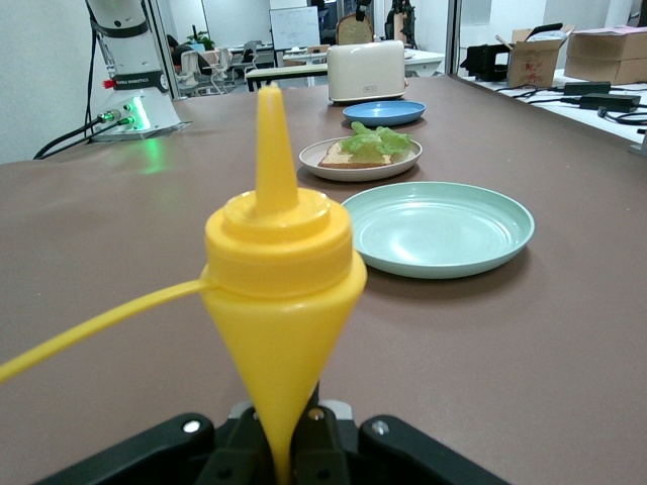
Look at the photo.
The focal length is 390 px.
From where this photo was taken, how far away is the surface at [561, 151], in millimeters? The camera is 640 mm from the surface at [561, 151].
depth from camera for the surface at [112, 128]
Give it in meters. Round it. That's 1.00 m.
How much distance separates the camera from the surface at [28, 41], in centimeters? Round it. The surface at [28, 41] sits about 106 cm away.
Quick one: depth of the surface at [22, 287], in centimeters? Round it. Depth: 39 cm.
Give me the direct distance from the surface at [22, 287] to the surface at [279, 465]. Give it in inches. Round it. Around 16 in, point to point.
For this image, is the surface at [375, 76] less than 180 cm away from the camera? yes
